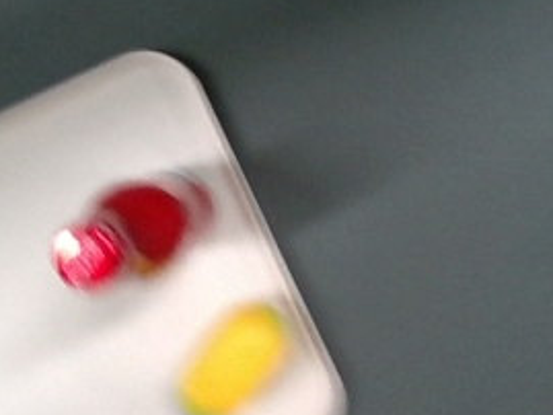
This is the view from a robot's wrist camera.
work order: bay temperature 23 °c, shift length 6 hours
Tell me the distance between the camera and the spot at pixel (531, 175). 20.0 in
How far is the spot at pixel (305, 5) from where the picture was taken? 19.7 in
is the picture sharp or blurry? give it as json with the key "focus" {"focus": "blurry"}
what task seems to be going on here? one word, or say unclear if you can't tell unclear
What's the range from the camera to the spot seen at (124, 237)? 17.8 in
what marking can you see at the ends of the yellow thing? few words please a greenish tint
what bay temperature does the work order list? the work order lists a bay temperature of 23 °c.
